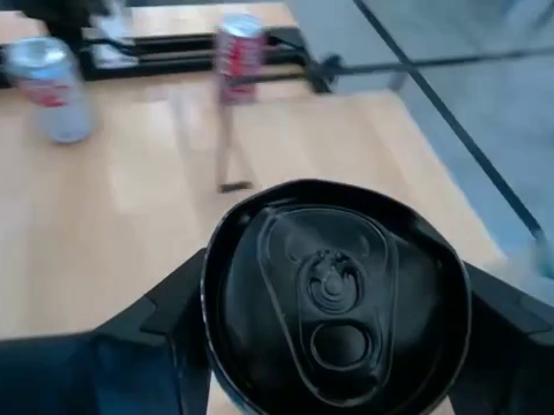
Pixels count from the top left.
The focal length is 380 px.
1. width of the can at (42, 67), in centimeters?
approx. 6.1 centimeters
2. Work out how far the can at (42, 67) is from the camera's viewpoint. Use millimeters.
approx. 404 millimeters
